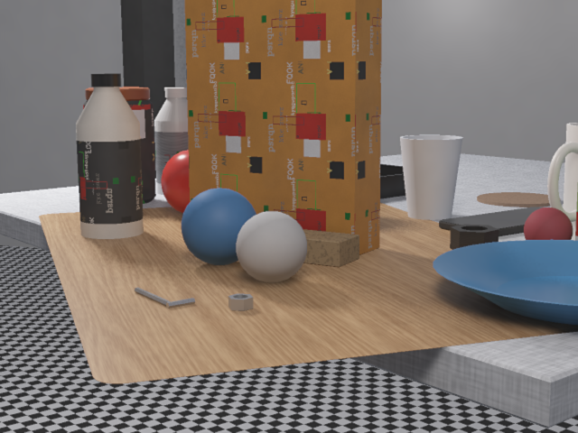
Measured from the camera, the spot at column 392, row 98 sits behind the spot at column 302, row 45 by 105 in.
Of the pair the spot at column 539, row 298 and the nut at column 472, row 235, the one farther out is the nut at column 472, row 235.
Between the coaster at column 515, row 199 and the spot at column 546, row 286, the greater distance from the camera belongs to the coaster at column 515, row 199.
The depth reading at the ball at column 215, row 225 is 30 in.
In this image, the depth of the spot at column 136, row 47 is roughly 95 in.
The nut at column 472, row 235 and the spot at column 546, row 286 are 6 in apart.
